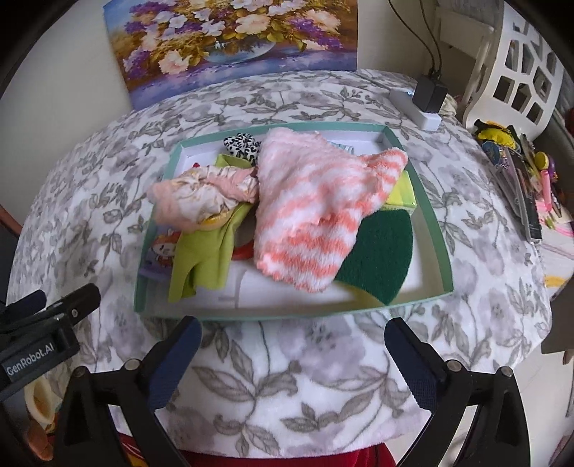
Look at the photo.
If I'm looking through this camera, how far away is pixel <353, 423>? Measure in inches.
About 5.5 in.
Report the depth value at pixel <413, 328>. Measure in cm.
About 17.1 cm.
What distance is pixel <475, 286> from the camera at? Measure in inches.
About 7.1 in.
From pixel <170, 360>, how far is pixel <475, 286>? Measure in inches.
About 11.0 in.
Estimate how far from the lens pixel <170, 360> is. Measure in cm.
About 7.2 cm.
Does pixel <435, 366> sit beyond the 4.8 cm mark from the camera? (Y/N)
Y.
